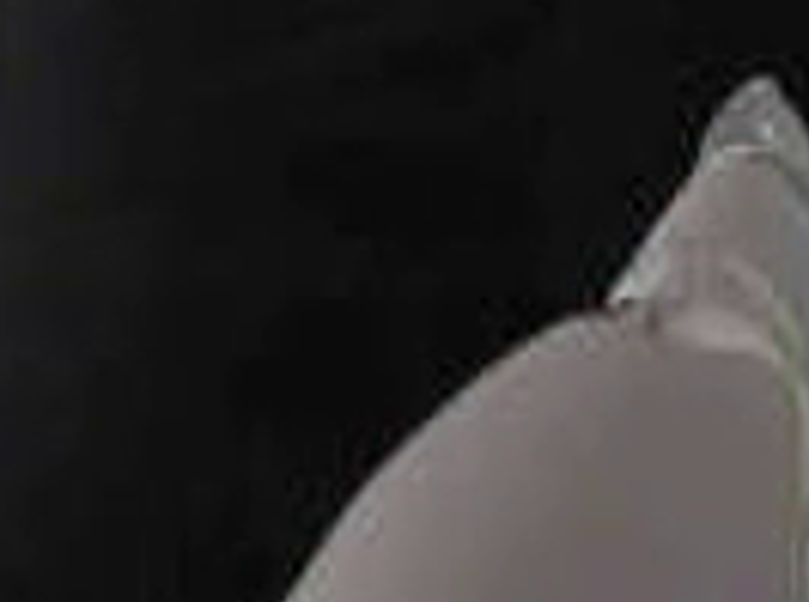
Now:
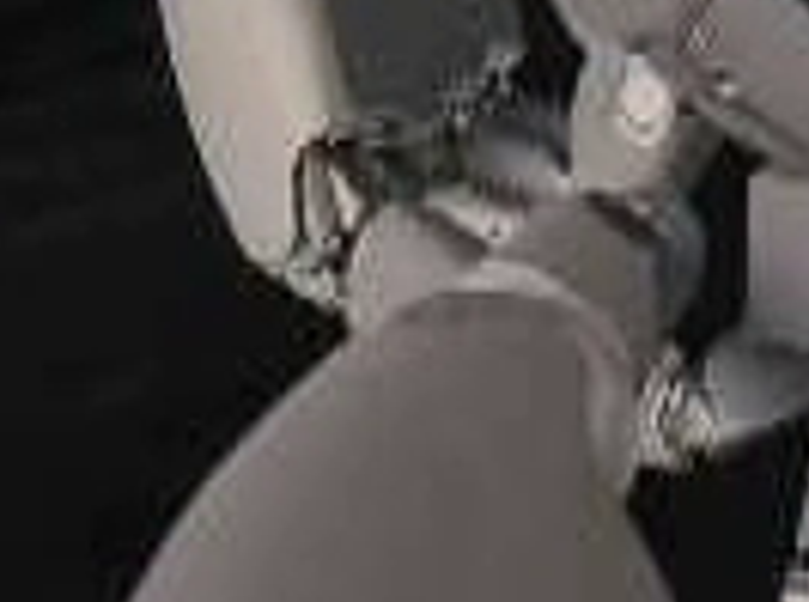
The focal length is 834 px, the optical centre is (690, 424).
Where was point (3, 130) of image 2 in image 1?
out of view
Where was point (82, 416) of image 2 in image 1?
[288, 77]
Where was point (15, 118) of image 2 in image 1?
out of view
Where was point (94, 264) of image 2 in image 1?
out of view
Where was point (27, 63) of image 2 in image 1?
out of view
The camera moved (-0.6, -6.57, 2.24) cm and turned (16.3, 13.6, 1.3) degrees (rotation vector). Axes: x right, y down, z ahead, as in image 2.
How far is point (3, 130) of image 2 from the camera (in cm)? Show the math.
In image 1: out of view, so can't triangulate
Depth ≈ 106.6 cm
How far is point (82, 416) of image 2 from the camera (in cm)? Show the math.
In image 1: (288, 77)
Lens distortion: too large to triangulate
Depth ≈ 79.1 cm
